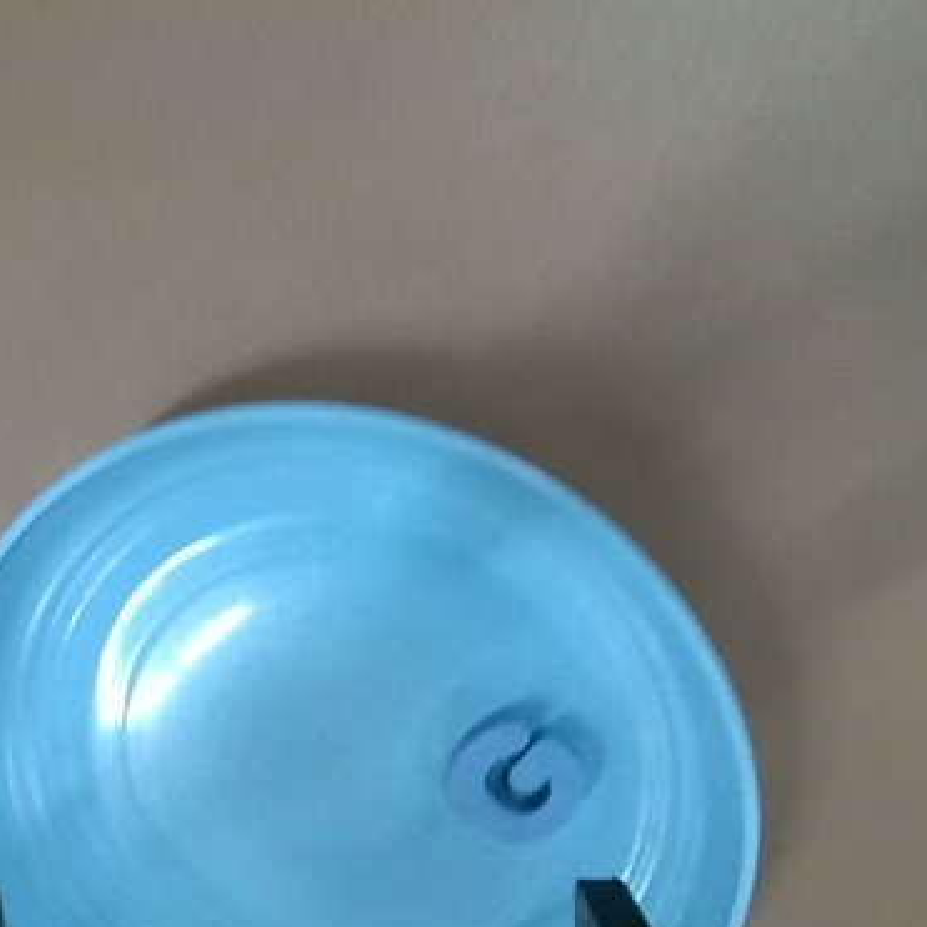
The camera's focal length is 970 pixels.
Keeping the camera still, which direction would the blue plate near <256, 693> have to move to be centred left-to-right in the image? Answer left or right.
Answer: right
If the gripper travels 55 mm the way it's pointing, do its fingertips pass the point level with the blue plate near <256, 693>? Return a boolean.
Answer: false
